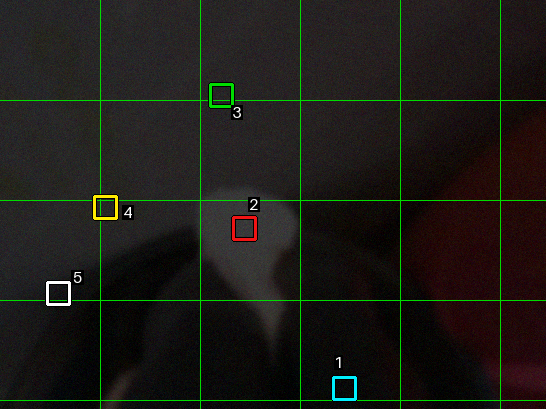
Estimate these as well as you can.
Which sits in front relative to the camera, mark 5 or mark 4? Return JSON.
{"estimate": "mark 4"}
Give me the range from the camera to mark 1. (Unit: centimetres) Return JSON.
{"estimate_cm": 6.2}
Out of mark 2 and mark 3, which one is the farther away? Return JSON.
{"estimate": "mark 3"}
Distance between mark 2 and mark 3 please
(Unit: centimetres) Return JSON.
{"estimate_cm": 16.4}
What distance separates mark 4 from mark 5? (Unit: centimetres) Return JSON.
{"estimate_cm": 11.0}
